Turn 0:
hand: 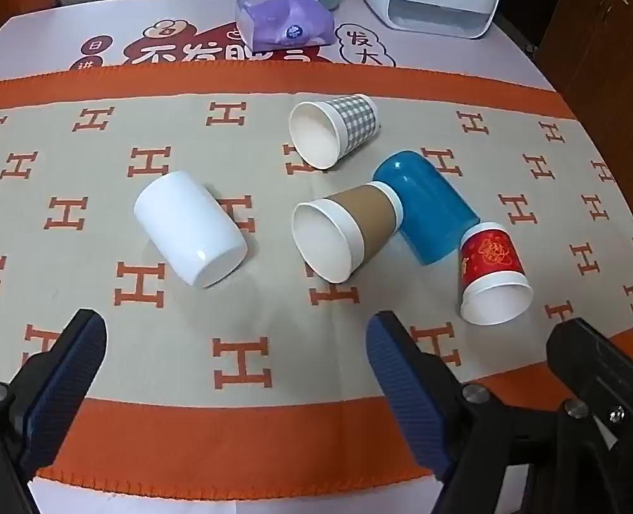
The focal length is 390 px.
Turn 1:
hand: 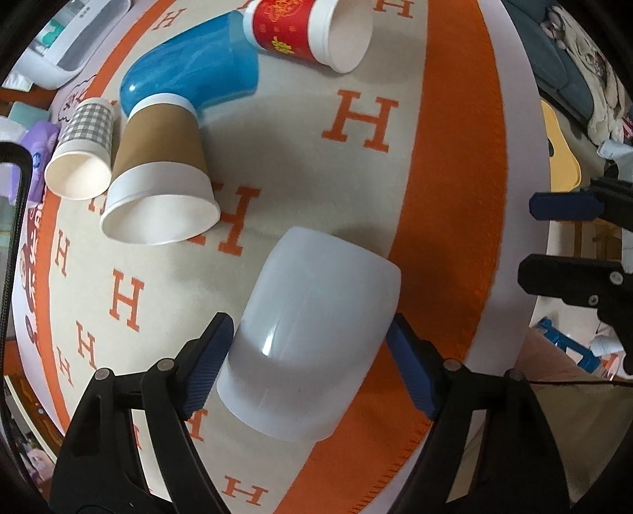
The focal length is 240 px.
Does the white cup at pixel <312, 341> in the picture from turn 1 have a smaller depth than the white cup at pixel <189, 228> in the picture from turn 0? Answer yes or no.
Yes
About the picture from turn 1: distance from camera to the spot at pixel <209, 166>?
0.154 m
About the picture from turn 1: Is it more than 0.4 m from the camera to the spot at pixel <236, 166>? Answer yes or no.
No
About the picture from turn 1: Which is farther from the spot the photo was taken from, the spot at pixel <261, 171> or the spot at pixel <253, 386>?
The spot at pixel <261, 171>
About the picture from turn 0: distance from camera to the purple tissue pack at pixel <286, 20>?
0.492 m
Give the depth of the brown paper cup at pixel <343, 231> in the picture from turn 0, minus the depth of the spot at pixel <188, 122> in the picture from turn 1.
0.176 m
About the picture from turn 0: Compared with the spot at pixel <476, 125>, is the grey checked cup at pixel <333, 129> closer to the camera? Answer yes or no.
Yes
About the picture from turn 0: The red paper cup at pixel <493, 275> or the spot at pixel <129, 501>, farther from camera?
The red paper cup at pixel <493, 275>
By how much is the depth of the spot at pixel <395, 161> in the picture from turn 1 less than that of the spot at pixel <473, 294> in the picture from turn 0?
0.167 m
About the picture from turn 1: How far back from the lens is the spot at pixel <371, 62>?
0.147 m
